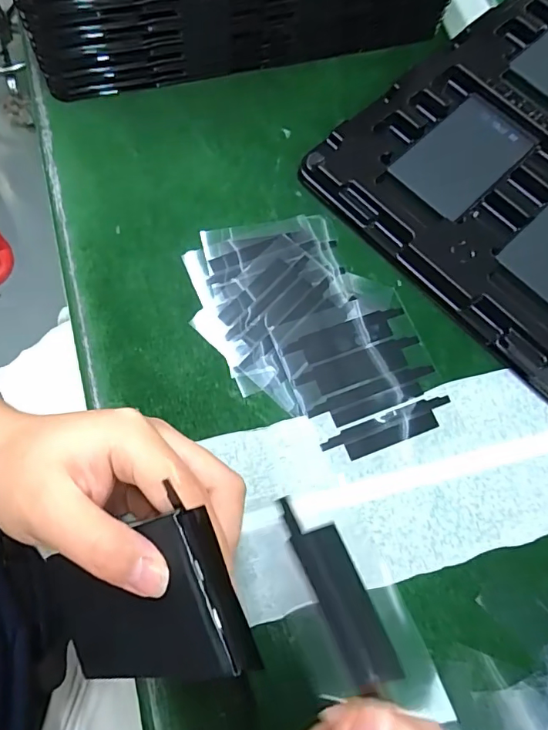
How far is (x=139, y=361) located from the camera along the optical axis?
264mm

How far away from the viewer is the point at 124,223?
0.947 feet

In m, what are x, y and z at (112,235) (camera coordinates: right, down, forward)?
(-0.098, -0.078, 0.286)

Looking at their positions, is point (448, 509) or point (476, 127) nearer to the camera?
point (448, 509)

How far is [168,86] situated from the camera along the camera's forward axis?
325mm

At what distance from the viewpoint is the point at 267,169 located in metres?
0.315

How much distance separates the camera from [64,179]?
29.5 cm

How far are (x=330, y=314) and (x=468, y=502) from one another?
0.410 feet

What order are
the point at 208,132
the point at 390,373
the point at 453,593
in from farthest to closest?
the point at 208,132 > the point at 390,373 > the point at 453,593

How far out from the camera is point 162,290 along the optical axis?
279mm

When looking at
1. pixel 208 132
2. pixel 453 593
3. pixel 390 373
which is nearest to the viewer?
pixel 453 593

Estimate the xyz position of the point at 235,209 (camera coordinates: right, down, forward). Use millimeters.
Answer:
(-25, -97, 302)

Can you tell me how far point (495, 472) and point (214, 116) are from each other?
0.280m

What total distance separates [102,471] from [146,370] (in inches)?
3.69

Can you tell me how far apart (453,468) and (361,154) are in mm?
192

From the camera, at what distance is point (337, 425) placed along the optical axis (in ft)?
0.884

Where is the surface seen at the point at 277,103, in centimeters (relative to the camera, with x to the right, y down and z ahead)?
(0.1, -17.7, 33.0)

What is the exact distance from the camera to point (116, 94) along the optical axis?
1.048 ft

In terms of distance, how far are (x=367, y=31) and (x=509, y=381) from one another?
0.827 feet

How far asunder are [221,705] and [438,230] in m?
0.274

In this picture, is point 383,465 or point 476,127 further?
point 476,127

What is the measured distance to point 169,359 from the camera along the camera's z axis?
0.876 ft

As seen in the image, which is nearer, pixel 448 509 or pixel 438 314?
pixel 448 509
